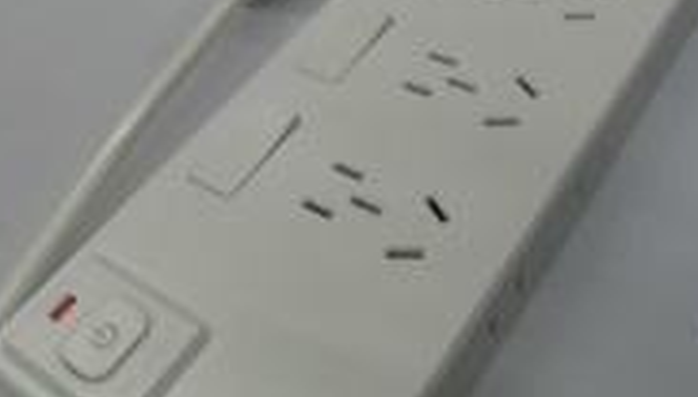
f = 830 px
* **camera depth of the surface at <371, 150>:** 20.0 cm.
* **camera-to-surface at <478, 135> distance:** 20.1 cm.
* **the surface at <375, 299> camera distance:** 17.5 cm.
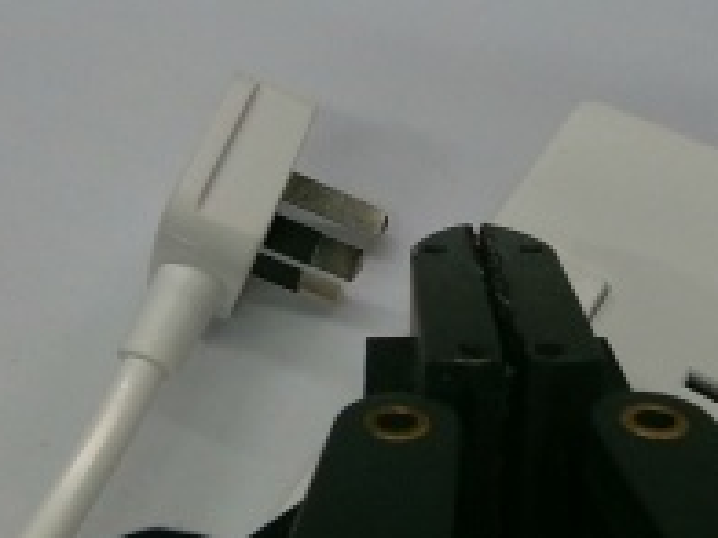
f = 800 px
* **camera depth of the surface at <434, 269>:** 9.4 cm.
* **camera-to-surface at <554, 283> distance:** 8.8 cm.
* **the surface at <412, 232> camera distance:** 16.0 cm.
